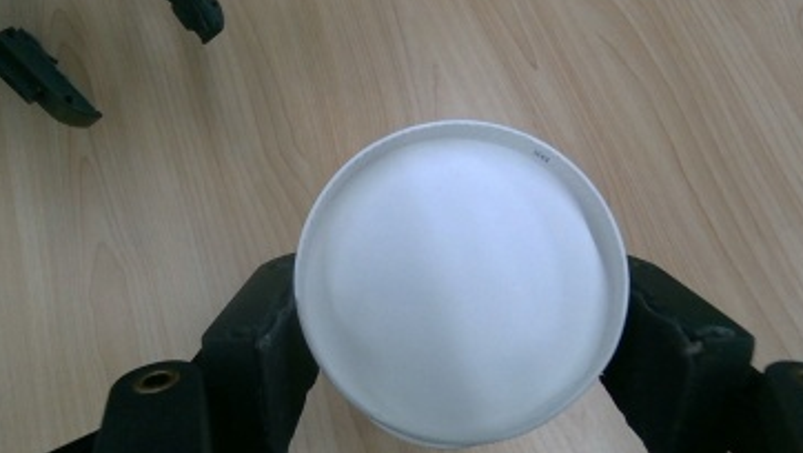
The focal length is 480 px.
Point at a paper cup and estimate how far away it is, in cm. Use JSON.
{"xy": [462, 267], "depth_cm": 8.1}
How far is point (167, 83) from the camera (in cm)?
30.5
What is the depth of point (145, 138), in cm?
29.6
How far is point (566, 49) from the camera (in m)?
0.30
